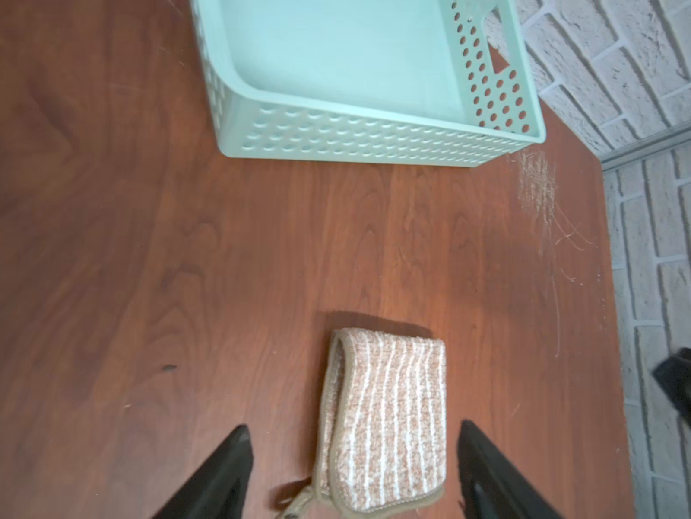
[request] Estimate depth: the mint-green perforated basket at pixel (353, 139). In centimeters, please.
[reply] Estimated at 21.3 centimeters.
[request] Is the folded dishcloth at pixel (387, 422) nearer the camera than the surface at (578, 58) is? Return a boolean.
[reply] True
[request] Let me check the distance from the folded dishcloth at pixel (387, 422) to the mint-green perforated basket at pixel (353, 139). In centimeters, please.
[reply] 20.6 centimeters
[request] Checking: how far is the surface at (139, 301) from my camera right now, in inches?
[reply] The depth is 7.0 inches.
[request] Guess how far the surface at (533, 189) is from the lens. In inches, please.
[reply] About 17.3 inches.
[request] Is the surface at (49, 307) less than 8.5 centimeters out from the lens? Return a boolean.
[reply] False
